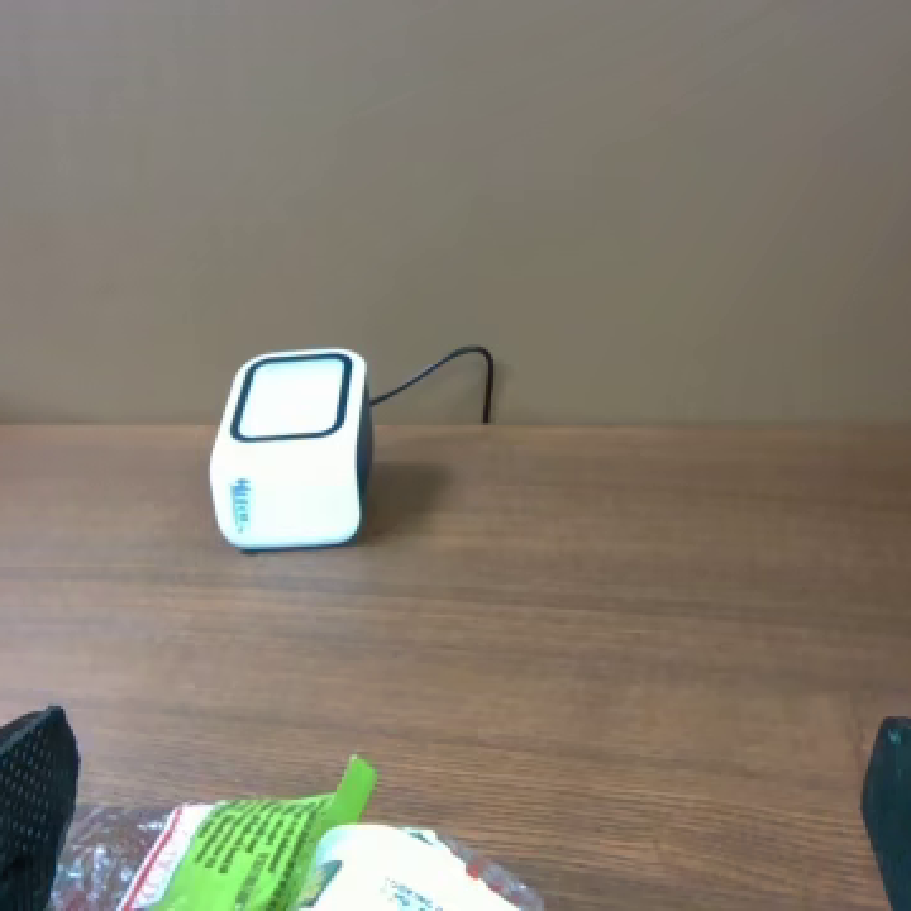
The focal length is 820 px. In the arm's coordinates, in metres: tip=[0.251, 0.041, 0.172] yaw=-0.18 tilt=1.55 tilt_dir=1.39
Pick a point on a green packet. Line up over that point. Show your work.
Green packet: pixel (229, 861)
Where the gripper would land: below the image
Error right in the image ~ -0.090 m
Error up in the image ~ 0.107 m
Image right, in the arm's axes = (cos(yaw), sin(yaw)) = (cos(-0.18), sin(-0.18)) = (0.984, -0.179)
Image up, in the arm's axes = (-sin(yaw), cos(yaw)) = (0.179, 0.984)
Move = error right * image right + error up * image up = -0.090 * (0.984, -0.179) + 0.107 * (0.179, 0.984) = (-0.069, 0.121) m
New position = tip + move = (0.251, 0.041) + (-0.069, 0.121) = (0.182, 0.162) m
Distance to move = sqrt((-0.069)**2 + 0.121**2) = 0.139 m
Lined up before the move (within 0.02 m)? 0.139 >= 0.02, so no
